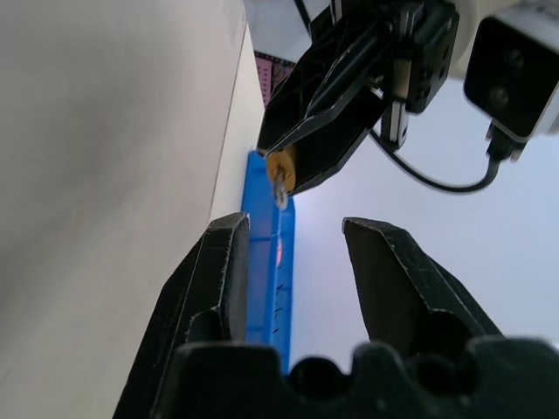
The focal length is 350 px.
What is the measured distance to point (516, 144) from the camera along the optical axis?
0.450 ft

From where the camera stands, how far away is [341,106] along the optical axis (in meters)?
0.118

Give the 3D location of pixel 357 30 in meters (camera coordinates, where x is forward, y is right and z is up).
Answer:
(0.123, 0.029, 0.064)

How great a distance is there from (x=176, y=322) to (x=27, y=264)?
82mm

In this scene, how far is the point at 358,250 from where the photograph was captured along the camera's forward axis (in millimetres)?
98

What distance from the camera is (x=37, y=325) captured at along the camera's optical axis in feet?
0.382

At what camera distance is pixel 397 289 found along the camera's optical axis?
2.76 inches

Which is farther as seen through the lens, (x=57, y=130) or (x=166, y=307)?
(x=57, y=130)

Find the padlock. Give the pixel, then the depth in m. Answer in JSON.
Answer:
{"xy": [280, 167], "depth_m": 0.122}

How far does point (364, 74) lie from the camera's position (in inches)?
4.88

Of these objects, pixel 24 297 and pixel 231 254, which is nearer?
pixel 231 254

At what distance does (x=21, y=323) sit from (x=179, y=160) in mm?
148

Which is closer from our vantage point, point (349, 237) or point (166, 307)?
point (166, 307)

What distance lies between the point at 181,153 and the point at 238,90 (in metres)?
0.196

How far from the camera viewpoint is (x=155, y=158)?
20.2cm

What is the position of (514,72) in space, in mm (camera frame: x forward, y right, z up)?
(125, 87, 50)

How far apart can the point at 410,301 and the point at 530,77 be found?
4.24 inches

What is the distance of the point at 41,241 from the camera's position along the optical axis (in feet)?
0.384
